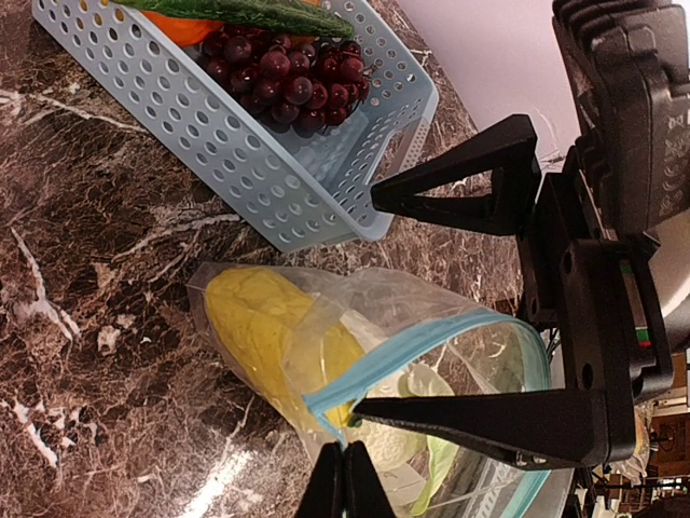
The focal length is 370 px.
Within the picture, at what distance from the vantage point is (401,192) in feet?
0.537

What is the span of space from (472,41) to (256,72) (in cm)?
51.6

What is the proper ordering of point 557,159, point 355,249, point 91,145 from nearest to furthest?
point 91,145, point 355,249, point 557,159

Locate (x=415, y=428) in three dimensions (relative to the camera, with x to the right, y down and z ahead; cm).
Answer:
(2.6, 5.4, 10.8)

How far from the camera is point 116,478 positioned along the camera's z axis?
6.10 inches

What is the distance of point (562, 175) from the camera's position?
13.6 cm

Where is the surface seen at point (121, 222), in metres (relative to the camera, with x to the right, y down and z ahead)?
(-0.126, -0.022, 0.192)

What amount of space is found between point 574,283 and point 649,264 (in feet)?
0.100

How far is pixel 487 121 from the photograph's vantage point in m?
0.632

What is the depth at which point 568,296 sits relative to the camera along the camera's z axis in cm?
10.8

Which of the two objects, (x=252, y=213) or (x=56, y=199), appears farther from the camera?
(x=252, y=213)

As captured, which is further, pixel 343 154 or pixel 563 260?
pixel 343 154

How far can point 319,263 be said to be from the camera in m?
0.285

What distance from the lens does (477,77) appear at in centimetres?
59.0

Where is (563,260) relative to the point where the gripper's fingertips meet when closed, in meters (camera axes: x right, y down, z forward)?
(0.078, -0.054, 0.021)

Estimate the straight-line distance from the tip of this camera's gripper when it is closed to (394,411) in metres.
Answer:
0.023

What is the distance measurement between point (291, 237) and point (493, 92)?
558 mm

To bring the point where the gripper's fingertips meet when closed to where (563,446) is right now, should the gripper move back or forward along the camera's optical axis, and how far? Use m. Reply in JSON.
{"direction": "back", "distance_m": 0.017}

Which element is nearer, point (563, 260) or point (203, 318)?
point (563, 260)

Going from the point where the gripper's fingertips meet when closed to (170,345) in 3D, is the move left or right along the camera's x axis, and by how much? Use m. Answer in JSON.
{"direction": "left", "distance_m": 0.098}

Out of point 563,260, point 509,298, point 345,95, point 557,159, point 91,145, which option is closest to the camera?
point 563,260

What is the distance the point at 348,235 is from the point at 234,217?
0.284 ft

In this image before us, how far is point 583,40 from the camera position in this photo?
4.6 centimetres

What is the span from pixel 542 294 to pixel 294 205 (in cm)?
13.8

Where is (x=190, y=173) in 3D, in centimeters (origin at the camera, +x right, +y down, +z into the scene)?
(-9.6, -5.8, 22.8)

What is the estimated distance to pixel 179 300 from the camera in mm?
207

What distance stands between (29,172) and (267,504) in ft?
0.838
